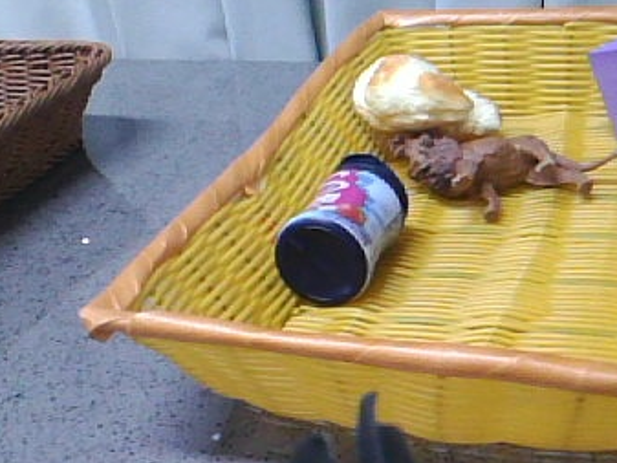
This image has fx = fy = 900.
(1) How far away from the viewer does the yellow woven basket at (524, 366) sit?
Solution: 28.2 centimetres
(2) I want the one farther from the camera, the point at (486, 297) or the point at (74, 97).
Solution: The point at (74, 97)
(3) If I'm looking through this camera, how far away is the point at (229, 264)?
Solution: 41.7 centimetres
(4) Find the distance between the yellow woven basket at (524, 366) and the point at (581, 286).
Solution: 16.4 centimetres
(5) What distance separates the point at (231, 260) from the camera?
Solution: 42.0 centimetres
(6) How far does the camera sit from the point at (141, 260)?
Solution: 37.4 centimetres
